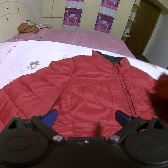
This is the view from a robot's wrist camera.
Along the viewing direction, how far away is the jacket at pixel <84, 90>?
around 250 millimeters
how far away is the spot at <84, 5> from the camera in this shot
around 1575 millimeters
How far back from the lens is the spot at <47, 97>?
around 198 millimeters
closest to cam between the spot at <23, 77> and the spot at <6, 101>?
the spot at <6, 101>
Does the spot at <114, 10> fall at a range of less than 800 millimeters from the camera?
no
If I'm looking through this camera, how far away is the spot at <130, 29>?
around 2167 millimeters
How far are the spot at <130, 29> and the jacket at pixel <84, 90> from each other?
around 2825 millimeters
The spot at <23, 77> is how far from the spot at <47, 97>?
around 108 millimeters
